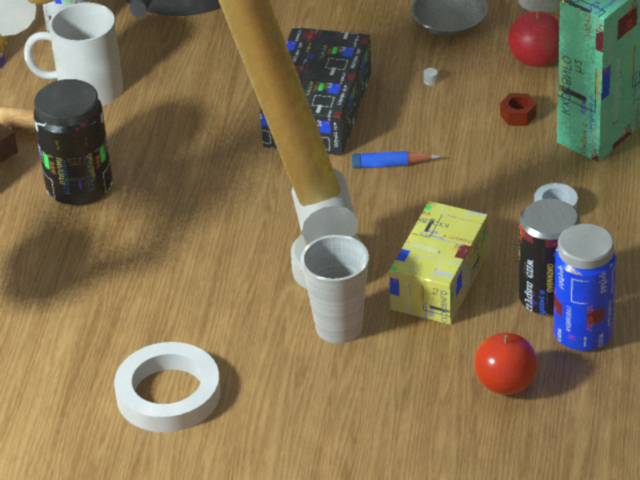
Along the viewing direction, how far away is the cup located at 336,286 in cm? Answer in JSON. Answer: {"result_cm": 251}
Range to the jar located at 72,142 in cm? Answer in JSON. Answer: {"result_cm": 271}
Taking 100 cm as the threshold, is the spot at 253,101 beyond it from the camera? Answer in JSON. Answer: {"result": true}
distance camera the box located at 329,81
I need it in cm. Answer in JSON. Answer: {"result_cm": 283}
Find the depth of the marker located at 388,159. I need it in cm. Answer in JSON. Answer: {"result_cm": 279}
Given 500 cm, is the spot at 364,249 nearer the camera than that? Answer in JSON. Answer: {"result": true}
